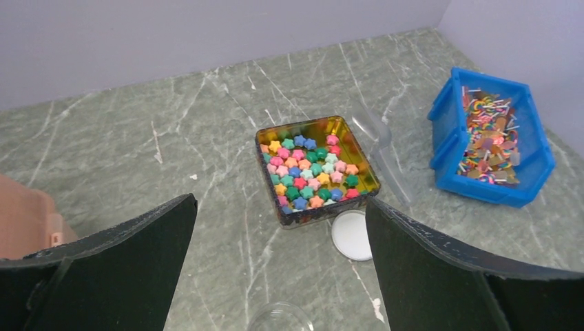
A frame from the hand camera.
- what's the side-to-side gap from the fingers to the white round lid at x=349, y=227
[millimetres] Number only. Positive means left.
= -101
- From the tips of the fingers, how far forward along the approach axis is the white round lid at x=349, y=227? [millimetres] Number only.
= 152
